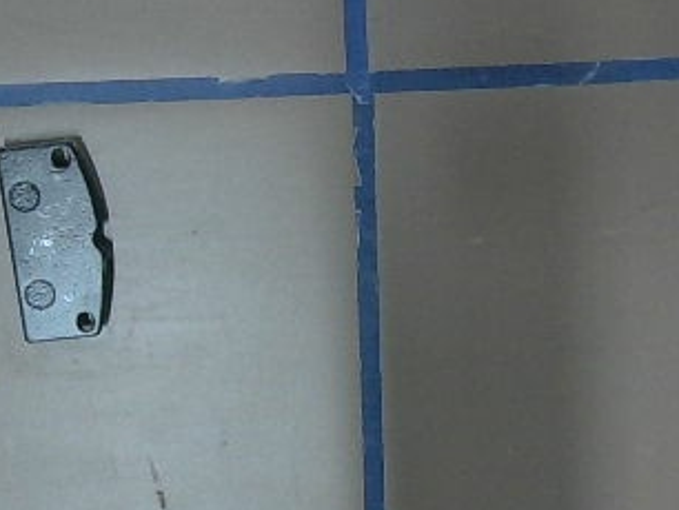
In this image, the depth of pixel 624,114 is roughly 46.8 centimeters.
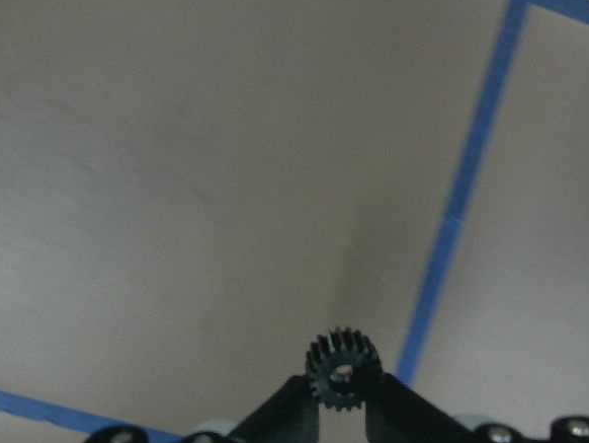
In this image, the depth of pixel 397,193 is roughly 20.7 centimeters.
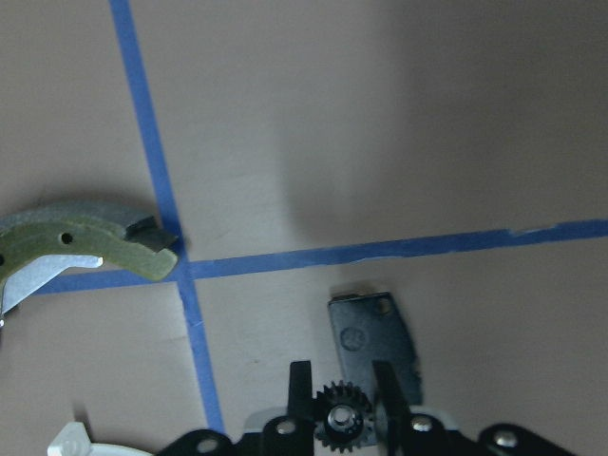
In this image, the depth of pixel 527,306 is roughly 23.6 centimeters.
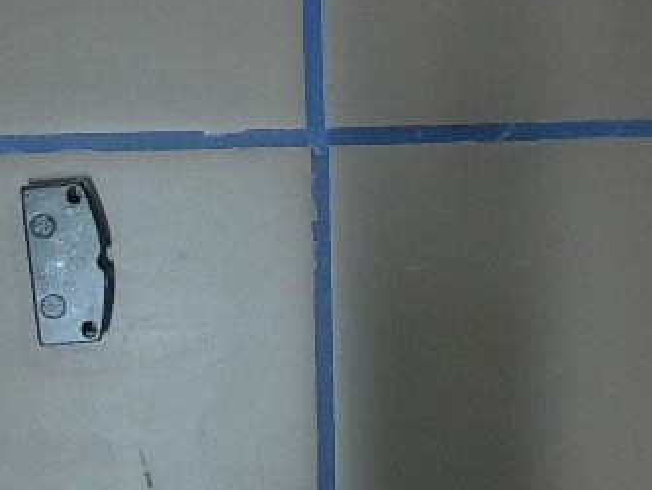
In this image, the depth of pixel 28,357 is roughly 51.5 centimeters.
